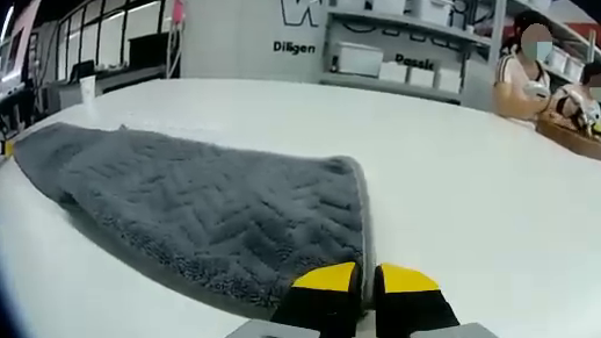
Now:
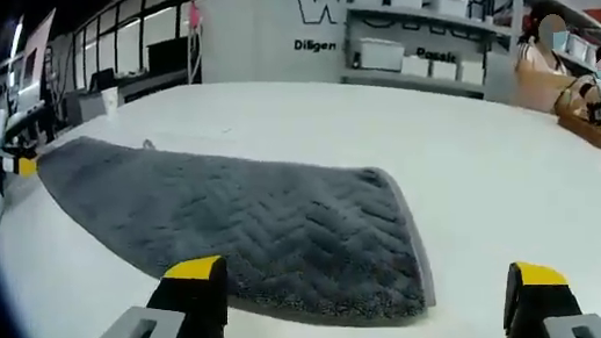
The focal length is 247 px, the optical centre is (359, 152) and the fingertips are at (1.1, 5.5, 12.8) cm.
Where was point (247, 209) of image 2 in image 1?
[201, 190]
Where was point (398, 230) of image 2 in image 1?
[351, 219]
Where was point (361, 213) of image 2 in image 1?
[317, 203]
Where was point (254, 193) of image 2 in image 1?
[213, 176]
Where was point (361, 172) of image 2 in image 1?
[327, 161]
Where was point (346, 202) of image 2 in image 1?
[304, 191]
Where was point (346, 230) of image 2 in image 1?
[295, 218]
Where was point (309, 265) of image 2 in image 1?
[248, 250]
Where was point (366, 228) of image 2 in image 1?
[318, 218]
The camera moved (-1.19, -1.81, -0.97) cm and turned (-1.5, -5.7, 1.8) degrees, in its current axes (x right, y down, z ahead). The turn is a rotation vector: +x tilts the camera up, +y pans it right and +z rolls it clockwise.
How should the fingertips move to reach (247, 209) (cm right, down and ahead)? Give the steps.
Match in image 1: (201, 190)
Lens distortion: significant, but it mostly cancels in the depth
Corrected for the turn = (201, 190) rotated by (1.5, 5.7, -1.8) degrees = (235, 186)
Shift in y = 186 − 209 = -23 px
Pixels from centre = 186 − 152 = 34 px
Depth = (focal length × move down − pixels from centre × move ahead) / shift = (247 × (-1.81) − 34 × (-0.97)) / (-23) = (-447.07 − (-32.98)) / (-23) = -414.09 / (-23) = 18.0 cm
Right of the camera ≈ -9.0 cm
Down from the camera ≈ 4.6 cm
Offset = (right, down, depth) − fingertips = (-9.0, 4.6, 18.0) − (1.1, 5.5, 12.8) = (-10.1, -0.9, 5.2) cm
Between the fingers? no
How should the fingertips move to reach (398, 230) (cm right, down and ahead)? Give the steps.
Match in image 1: (351, 219)
Lens distortion: too large to triangulate
Depth by eye ≈ 17.2 cm
Right of the camera ≈ 2.8 cm
Down from the camera ≈ 5.7 cm
Offset = (right, down, depth) − fingertips = (2.8, 5.7, 17.2) − (1.1, 5.5, 12.8) = (1.7, 0.2, 4.4) cm
Between the fingers? no
